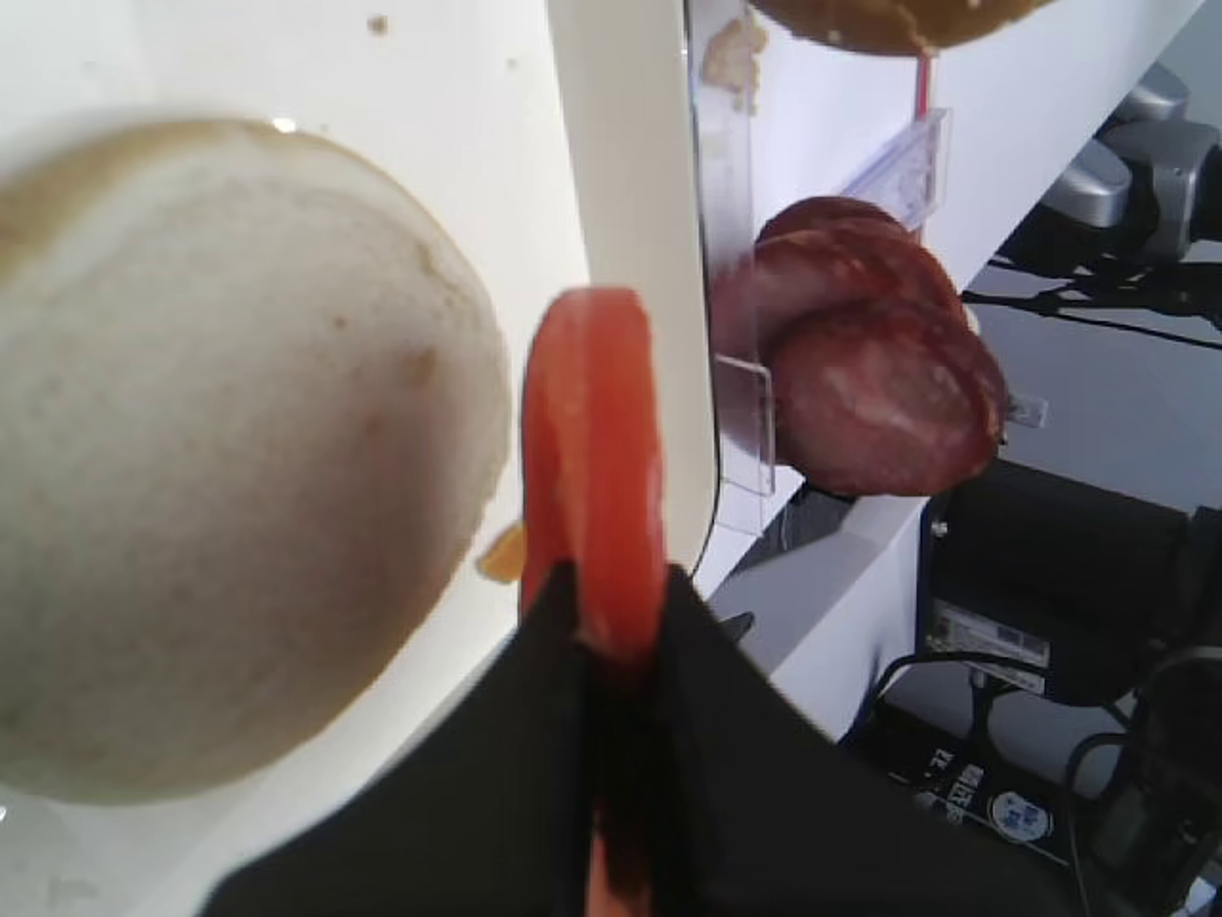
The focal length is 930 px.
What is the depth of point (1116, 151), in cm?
84.6
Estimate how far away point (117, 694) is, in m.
0.121
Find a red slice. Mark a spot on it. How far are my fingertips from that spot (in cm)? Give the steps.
Where the fingertips would meet: at (620, 630), depth: about 12.1 cm
Red slice: at (592, 447), depth: about 9.4 cm
Forward = object depth - fingertip depth = 9.4 - 12.1 = -2.7 cm
Right of the fingertips: about -0.3 cm
Down from the fingertips: about -2.5 cm
Straight-line distance = sqrt(forward^2 + right^2 + down^2) = sqrt((-2.7)^2 + (-0.3)^2 + (-2.5)^2) = 3.7 cm
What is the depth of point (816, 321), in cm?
21.5
